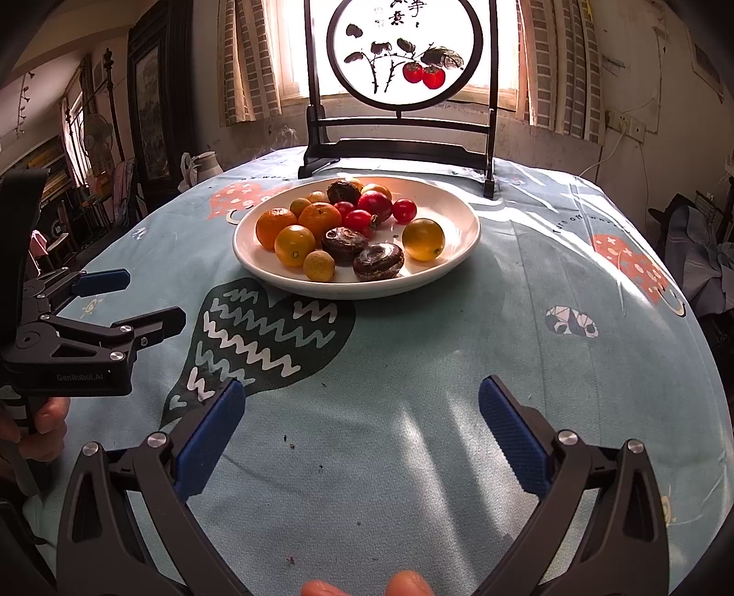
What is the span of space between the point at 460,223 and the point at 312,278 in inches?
6.93

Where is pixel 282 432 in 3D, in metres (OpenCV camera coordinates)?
(-0.050, 0.080, 0.148)

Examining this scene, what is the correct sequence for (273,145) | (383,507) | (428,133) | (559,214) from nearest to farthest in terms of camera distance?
(383,507), (559,214), (428,133), (273,145)

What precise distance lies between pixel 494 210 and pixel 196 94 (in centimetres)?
173.5

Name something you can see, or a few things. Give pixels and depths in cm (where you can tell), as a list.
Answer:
- yellow-green fruit (423, 239): 23.8 cm
- framed round screen (399, 50)

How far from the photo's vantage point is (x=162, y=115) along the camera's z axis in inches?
39.86

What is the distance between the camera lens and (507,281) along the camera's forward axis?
0.765 ft

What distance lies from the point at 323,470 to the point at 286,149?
32.50 inches

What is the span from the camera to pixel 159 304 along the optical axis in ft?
0.79

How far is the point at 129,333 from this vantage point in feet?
0.34

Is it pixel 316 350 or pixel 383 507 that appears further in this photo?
pixel 316 350

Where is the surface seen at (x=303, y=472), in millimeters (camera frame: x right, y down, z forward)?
(-34, 94, 129)

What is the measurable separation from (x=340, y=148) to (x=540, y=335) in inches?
19.60

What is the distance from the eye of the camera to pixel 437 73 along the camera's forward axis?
0.35 meters

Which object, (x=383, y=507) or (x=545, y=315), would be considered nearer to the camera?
(x=383, y=507)

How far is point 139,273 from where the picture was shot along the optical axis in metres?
0.29

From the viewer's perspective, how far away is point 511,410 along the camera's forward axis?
7.9 cm

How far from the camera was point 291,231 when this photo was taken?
9.50 inches
